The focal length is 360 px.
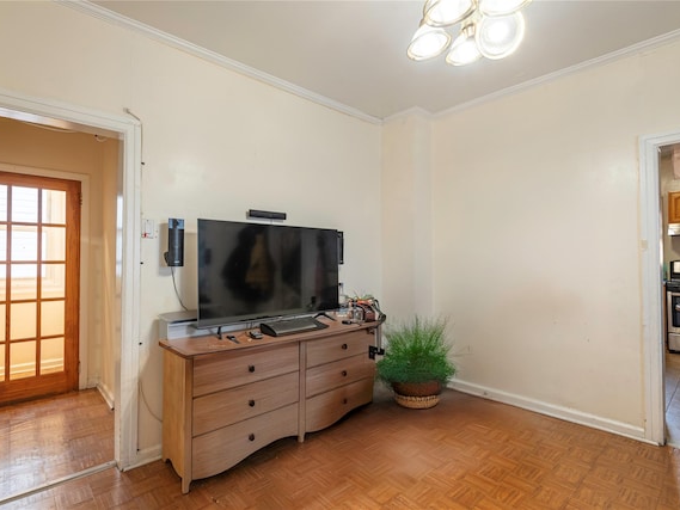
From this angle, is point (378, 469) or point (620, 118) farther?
point (620, 118)

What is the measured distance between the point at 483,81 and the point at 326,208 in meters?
1.78

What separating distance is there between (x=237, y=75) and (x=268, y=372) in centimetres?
229

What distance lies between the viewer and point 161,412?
240cm

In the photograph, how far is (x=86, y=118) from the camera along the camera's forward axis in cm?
214

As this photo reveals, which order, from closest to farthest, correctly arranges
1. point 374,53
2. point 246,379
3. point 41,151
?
point 246,379 → point 374,53 → point 41,151

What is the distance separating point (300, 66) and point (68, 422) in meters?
3.43

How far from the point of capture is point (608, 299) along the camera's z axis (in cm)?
281

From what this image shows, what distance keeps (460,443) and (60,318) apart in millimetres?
3757

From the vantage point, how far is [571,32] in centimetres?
250

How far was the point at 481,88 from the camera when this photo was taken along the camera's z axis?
333 cm

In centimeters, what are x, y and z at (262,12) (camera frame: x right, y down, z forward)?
(-49, -153, 226)

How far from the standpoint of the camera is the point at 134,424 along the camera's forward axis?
2286mm

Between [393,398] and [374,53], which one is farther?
[393,398]

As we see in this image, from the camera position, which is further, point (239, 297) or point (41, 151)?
point (41, 151)

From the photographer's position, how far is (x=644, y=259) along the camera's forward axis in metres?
2.62

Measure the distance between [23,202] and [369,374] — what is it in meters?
3.54

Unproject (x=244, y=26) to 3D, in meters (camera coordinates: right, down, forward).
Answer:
(-0.64, -1.53, 2.39)

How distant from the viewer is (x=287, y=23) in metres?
2.37

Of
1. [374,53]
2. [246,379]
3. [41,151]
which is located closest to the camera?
[246,379]

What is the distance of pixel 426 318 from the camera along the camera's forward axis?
375 centimetres

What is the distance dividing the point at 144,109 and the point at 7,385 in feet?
9.36

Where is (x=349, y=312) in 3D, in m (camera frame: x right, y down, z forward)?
(0.08, 0.50, 3.16)
